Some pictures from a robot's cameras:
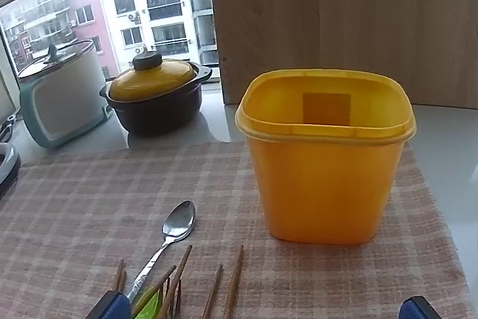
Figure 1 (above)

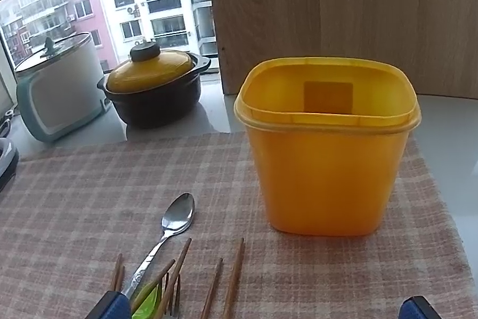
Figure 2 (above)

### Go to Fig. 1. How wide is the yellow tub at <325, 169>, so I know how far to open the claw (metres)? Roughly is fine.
0.12

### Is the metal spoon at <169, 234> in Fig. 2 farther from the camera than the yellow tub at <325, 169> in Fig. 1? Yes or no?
Yes.

